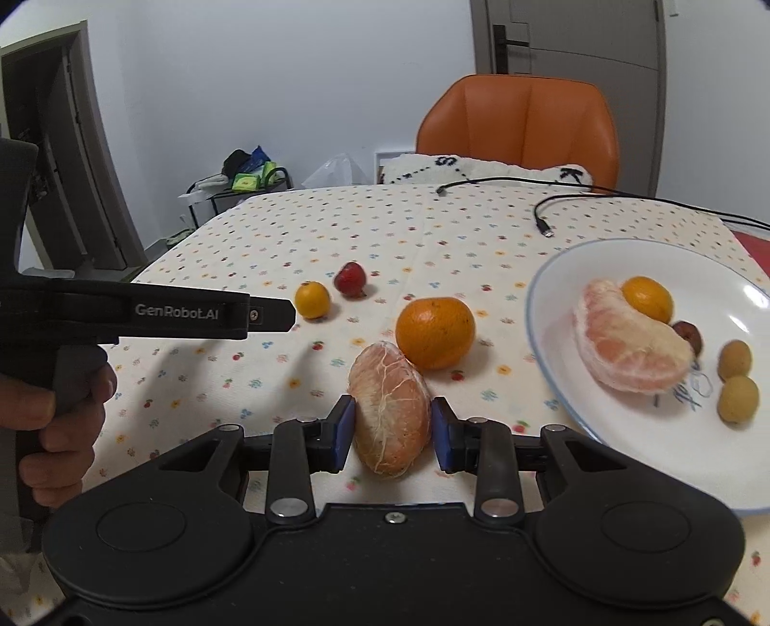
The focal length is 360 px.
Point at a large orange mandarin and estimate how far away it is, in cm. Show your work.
Pixel: (434, 329)
Edges: (395, 335), (475, 331)
Span in the image = √((475 − 395)² + (335 − 331)²) = 80 px
True span ≈ 4.2 cm
Distance = focal length × true span / span in the image = 360 × 4.2 / 80 = 18.9 cm
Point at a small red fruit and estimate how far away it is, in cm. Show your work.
Pixel: (351, 279)
Edges: (342, 294), (362, 268)
Span in the image = √((362 − 342)² + (294 − 268)²) = 33 px
True span ≈ 2.3 cm
Distance = focal length × true span / span in the image = 360 × 2.3 / 33 = 25.1 cm
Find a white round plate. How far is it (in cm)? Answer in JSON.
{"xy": [674, 431], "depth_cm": 13.3}
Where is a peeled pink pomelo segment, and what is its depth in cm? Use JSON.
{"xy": [629, 350], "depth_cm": 14.2}
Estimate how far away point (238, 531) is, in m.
0.05
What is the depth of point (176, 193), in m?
2.04
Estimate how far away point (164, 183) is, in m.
2.01
